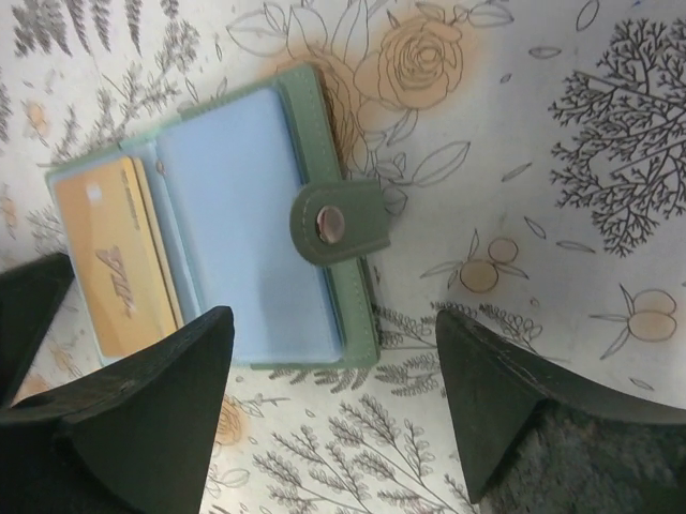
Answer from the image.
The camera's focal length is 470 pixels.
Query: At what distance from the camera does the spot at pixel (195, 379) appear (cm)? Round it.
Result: Approx. 11 centimetres
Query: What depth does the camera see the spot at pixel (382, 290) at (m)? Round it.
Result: Approx. 0.16 metres
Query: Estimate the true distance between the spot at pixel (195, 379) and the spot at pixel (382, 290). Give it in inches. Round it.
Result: Approx. 3 inches
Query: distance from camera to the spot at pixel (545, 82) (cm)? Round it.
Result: Approx. 12 centimetres
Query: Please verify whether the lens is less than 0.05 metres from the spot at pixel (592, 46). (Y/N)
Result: N
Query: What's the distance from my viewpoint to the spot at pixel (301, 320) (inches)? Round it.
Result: Approx. 6 inches
